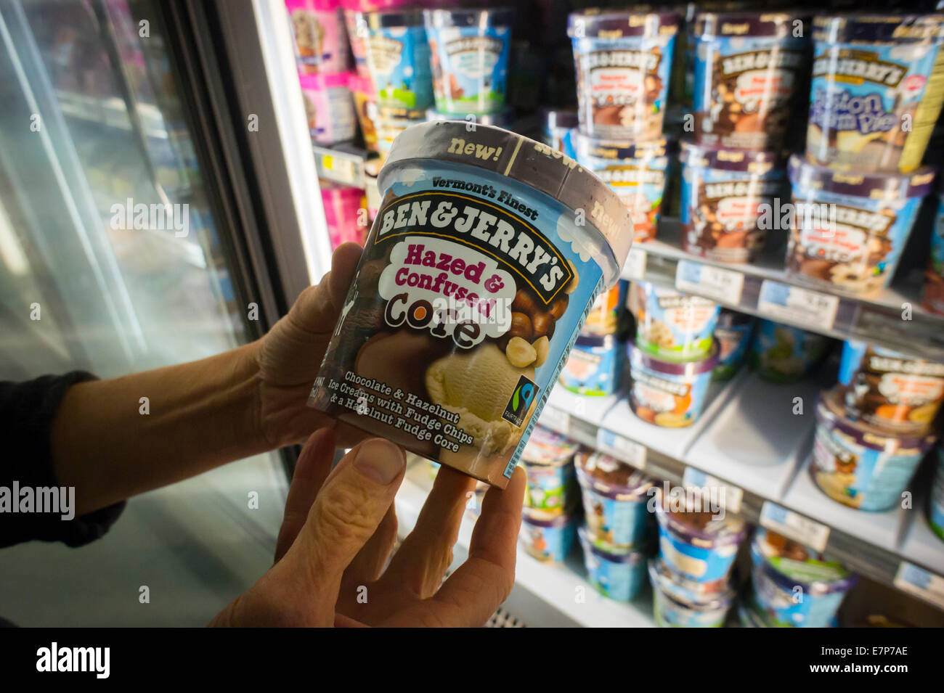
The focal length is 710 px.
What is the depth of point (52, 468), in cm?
31.7
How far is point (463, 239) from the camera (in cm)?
23.2
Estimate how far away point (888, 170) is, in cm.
33.1
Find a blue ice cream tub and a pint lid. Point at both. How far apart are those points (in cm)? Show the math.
Blue ice cream tub: pixel (470, 293), depth ≈ 23.1 cm
Pint lid: pixel (529, 173), depth ≈ 23.1 cm
Gap across the image ≈ 4.3 cm
Depth gap = 23.1 - 23.1 = 0.0 cm
Distance = √(gap across the image² + depth gap²) = √(4.3² + 0.0²) = 4.3 cm
